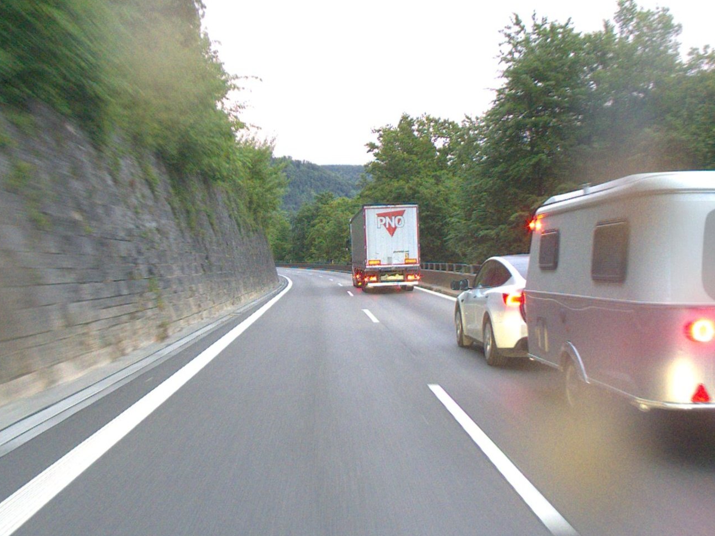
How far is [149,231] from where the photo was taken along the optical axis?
19801 mm

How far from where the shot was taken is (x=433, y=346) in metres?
16.5

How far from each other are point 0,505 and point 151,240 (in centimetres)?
1449

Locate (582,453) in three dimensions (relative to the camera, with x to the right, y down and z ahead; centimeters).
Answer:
(182, 143, 729)

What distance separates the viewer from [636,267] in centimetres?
720

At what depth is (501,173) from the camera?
213 feet

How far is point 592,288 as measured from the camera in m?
8.24

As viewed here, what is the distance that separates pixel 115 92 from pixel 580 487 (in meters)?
13.0

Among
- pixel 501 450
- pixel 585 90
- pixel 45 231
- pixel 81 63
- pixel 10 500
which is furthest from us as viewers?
pixel 585 90

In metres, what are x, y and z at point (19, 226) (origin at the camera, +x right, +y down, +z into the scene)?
(-4.32, -0.51, 11.42)

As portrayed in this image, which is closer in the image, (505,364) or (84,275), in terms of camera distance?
(505,364)

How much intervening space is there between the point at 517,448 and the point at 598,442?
80 cm

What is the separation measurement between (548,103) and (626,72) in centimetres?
621

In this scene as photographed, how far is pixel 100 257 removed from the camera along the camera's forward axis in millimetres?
15195

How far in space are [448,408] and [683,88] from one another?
5698cm

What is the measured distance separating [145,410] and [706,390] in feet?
19.1

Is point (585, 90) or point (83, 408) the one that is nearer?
point (83, 408)

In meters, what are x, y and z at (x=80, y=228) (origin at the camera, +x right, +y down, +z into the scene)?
(-4.42, -0.60, 14.29)

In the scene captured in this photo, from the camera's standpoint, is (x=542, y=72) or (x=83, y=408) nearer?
(x=83, y=408)

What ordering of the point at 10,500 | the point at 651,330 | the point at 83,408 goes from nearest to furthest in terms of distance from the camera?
1. the point at 10,500
2. the point at 651,330
3. the point at 83,408

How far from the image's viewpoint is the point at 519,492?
6.08 metres

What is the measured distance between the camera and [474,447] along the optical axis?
755 cm

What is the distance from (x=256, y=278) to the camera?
46.5m
